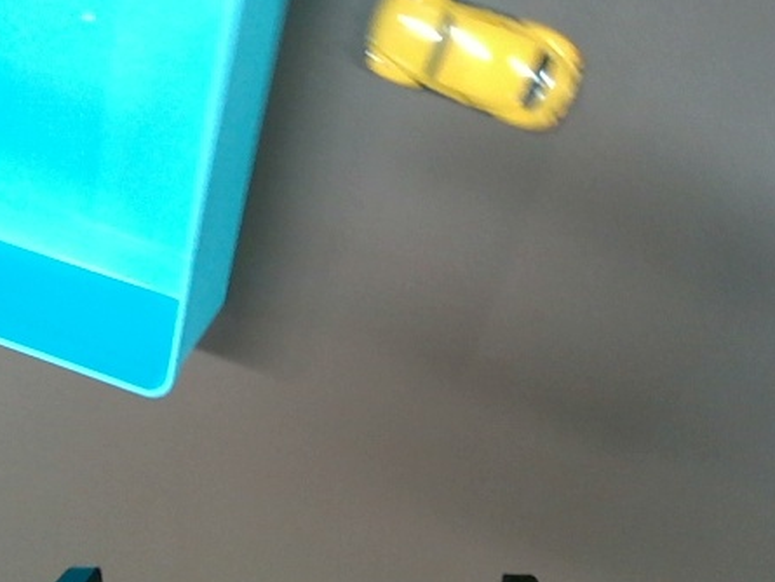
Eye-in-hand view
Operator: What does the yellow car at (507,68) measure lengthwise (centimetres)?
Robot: 10.9
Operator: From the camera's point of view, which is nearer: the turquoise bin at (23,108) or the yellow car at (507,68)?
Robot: yellow car
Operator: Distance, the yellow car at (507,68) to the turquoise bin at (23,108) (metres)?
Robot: 0.288
